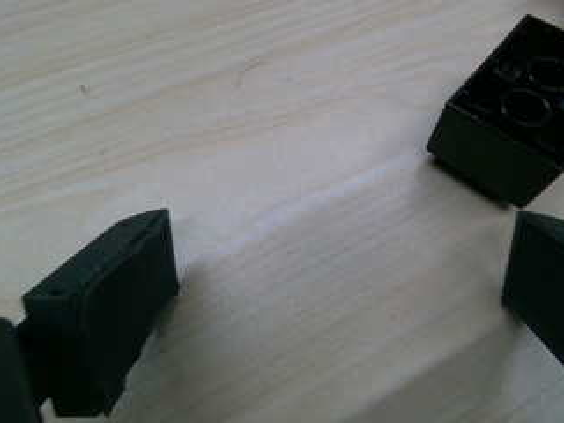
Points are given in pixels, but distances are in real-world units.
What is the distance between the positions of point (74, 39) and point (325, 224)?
0.120 m

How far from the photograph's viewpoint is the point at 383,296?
0.097 m

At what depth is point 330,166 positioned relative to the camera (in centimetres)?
11.6

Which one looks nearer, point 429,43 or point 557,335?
point 557,335

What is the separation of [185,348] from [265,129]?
69mm

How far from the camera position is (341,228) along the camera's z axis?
0.350 feet

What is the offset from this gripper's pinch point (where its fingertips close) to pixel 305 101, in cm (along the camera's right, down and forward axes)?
(-0.9, -4.5, 1.6)

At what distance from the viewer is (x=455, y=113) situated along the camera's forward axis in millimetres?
94

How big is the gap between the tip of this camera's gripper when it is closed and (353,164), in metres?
0.023

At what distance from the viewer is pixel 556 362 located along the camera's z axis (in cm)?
8.7

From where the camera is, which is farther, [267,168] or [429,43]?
[429,43]

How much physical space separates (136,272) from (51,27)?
128 mm

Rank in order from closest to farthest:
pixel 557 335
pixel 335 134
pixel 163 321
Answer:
1. pixel 557 335
2. pixel 163 321
3. pixel 335 134

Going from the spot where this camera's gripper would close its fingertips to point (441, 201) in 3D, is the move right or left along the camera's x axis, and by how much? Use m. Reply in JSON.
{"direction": "right", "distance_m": 0.029}

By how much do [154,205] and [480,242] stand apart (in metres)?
0.093

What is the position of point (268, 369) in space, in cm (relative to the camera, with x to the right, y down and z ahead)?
(-0.3, 3.8, 9.1)

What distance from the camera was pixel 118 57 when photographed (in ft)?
0.468

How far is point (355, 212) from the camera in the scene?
109mm

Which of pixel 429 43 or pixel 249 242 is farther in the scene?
pixel 429 43

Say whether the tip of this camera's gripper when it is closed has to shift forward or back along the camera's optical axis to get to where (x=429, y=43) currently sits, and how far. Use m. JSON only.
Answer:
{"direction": "forward", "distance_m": 0.026}

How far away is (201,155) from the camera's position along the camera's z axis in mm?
121

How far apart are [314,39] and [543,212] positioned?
0.097 m

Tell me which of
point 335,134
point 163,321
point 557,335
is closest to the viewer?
point 557,335

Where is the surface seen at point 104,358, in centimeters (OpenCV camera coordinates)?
(-2.9, 2.4, 6.5)

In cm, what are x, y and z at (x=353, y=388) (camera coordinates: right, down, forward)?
(1.7, 4.1, 8.8)

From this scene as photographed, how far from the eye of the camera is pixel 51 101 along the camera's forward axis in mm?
134

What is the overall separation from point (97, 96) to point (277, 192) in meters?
0.073
